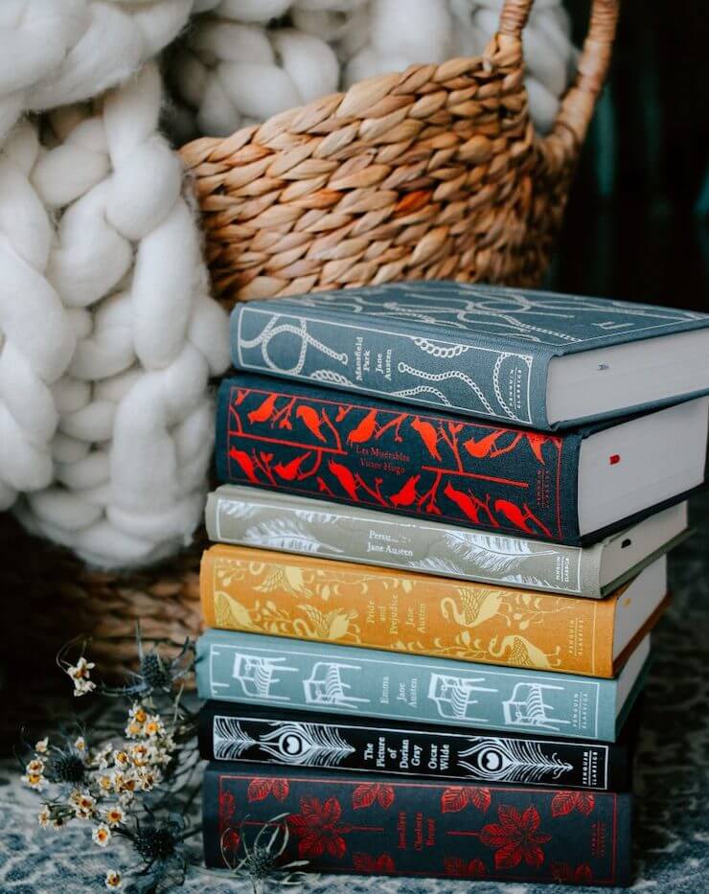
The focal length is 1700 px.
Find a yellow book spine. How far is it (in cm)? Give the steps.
Position in the image: (404, 612)
Edges: (200, 584), (611, 641)
Size in pixels = √((611 - 200)² + (641 - 584)²) = 415 px
Real size ≈ 20.0 cm
Distance from the camera = focal length · real size / size in pixels = 1700 · 20.0 / 415 = 81.9 cm
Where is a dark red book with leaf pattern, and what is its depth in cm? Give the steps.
Position in the image: (420, 826)
Edges: (204, 809), (629, 843)
Size in pixels = √((629 - 204)² + (843 - 809)²) = 426 px
Real size ≈ 20.2 cm
Distance from the camera = focal length · real size / size in pixels = 1700 · 20.2 / 426 = 80.6 cm
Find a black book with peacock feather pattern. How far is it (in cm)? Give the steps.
Position in the image: (410, 746)
Edges: (199, 731), (628, 766)
Size in pixels = √((628 - 199)² + (766 - 731)²) = 430 px
Real size ≈ 20.5 cm
Distance from the camera = focal length · real size / size in pixels = 1700 · 20.5 / 430 = 81.0 cm
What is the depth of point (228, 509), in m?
0.85
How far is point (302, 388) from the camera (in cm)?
83.8
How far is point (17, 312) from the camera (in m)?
0.78
